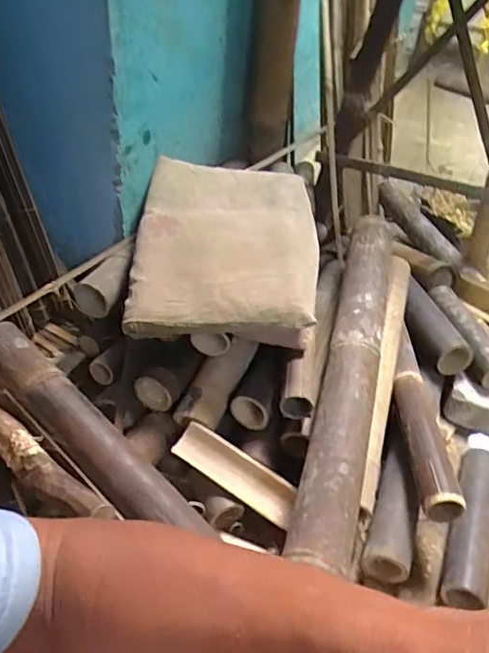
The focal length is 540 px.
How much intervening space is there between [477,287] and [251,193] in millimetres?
532

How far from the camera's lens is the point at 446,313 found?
3.631 ft

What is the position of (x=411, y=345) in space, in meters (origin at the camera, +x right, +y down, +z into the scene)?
(0.315, 0.037, 1.017)

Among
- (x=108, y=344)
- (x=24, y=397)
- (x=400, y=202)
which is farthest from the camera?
(x=400, y=202)

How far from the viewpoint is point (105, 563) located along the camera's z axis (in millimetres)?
264

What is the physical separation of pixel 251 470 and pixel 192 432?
4.24 inches

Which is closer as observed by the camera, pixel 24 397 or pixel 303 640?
pixel 303 640

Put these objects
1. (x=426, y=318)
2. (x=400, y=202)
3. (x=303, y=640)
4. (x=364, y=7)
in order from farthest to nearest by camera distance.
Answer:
1. (x=400, y=202)
2. (x=364, y=7)
3. (x=426, y=318)
4. (x=303, y=640)

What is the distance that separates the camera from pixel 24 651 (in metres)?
0.25

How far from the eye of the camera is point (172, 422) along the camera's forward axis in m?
0.87

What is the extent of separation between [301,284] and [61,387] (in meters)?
0.39

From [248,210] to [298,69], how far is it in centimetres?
104.7

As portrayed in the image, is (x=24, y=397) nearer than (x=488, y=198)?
Yes

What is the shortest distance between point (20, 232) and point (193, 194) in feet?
1.25

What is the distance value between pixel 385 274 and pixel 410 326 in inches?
4.92

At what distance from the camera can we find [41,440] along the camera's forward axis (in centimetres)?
76.6

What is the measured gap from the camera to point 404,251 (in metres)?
1.16

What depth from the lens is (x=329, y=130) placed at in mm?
1201

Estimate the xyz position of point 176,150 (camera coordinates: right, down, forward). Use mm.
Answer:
(-142, -366, 1119)

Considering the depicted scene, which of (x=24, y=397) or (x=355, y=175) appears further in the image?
(x=355, y=175)

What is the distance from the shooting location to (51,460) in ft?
2.45

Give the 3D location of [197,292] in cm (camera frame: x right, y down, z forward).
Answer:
(-7.1, -5.0, 80.2)

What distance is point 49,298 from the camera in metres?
0.96
